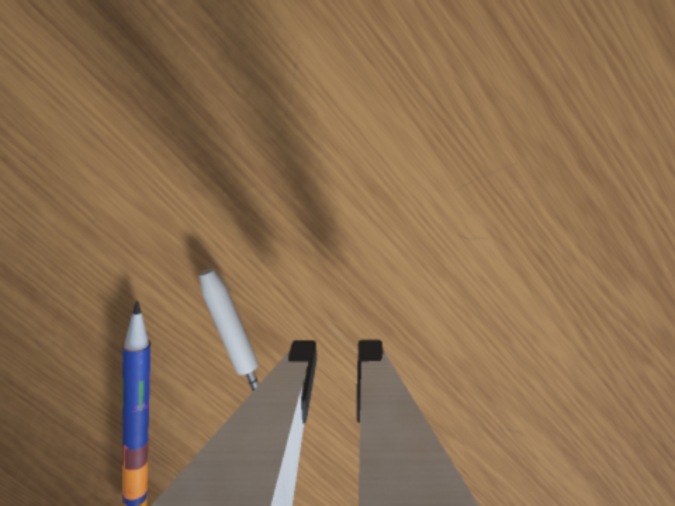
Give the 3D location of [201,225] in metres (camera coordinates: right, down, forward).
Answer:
(-0.045, -0.009, 0.161)

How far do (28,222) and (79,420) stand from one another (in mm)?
85

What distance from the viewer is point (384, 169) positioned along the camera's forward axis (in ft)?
0.491

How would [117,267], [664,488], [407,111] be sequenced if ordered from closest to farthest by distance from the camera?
[407,111], [117,267], [664,488]

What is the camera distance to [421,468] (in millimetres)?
96

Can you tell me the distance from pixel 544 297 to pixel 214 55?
5.36 inches

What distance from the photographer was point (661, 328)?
6.53 inches

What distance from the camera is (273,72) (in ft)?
0.461

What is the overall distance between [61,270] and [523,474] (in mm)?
201

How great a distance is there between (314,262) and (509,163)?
0.073 meters

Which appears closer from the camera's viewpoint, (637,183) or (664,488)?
(637,183)

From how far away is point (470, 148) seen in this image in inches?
5.72

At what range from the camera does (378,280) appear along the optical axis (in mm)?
165

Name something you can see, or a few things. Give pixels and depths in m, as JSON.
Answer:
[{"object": "plug", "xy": [229, 325], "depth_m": 0.166}, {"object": "pen", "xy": [135, 411], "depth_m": 0.182}]

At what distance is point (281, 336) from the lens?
176 millimetres

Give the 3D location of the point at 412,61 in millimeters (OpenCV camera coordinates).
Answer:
(23, -57, 137)

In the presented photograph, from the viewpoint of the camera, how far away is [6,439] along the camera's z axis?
202mm

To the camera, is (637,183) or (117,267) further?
(117,267)
